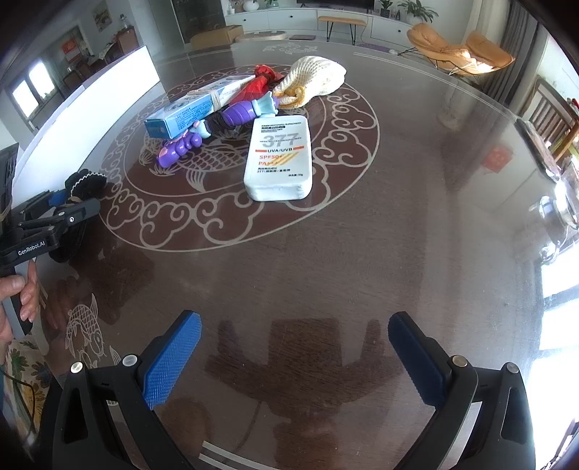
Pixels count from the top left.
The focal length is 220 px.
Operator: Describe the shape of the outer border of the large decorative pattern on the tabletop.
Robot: Round, like a circle
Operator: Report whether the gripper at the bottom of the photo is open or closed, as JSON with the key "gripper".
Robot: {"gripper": "open"}
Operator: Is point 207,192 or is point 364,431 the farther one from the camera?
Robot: Point 207,192
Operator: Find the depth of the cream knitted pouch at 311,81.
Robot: 18.1 centimeters
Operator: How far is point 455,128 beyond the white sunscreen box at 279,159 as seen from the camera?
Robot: 3.9 centimeters
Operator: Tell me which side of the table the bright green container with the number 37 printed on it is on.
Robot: The container with 37 printed on it is white, not bright green, and it sits left of centre toward the far end of the table.
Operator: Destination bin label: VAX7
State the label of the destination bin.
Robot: VAX7
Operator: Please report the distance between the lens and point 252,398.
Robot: 11.1 centimeters
